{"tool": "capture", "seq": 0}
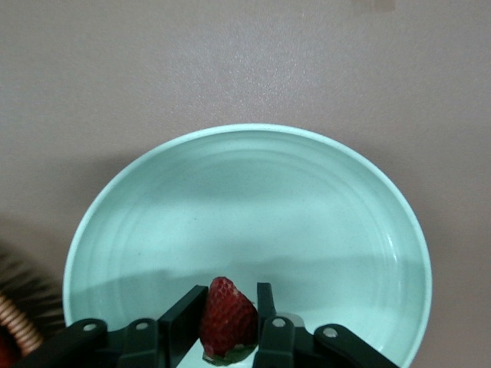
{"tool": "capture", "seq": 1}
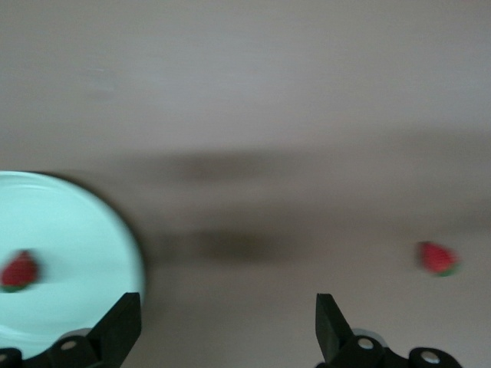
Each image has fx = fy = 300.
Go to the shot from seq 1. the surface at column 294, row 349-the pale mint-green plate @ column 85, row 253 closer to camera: The pale mint-green plate @ column 85, row 253.
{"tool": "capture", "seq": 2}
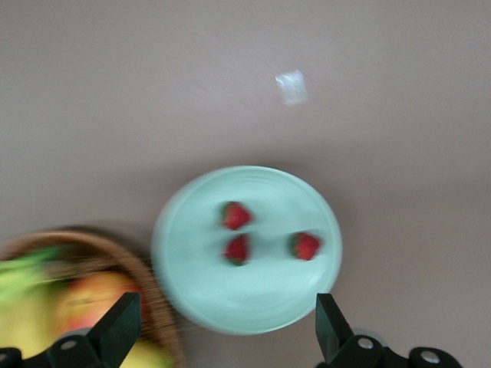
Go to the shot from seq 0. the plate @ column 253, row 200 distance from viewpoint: 17 cm.
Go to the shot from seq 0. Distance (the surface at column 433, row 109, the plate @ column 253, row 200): 11 cm.
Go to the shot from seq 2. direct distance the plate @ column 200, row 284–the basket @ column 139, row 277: 7 cm.
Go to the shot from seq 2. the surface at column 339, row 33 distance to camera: 30 cm.
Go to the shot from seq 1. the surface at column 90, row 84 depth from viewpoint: 26 cm.
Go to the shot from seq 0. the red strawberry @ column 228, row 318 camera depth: 13 cm.
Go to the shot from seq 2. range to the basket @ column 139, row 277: 33 cm.
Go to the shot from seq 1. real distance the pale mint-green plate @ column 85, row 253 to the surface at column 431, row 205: 36 cm.
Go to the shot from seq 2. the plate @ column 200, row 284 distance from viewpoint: 35 cm.
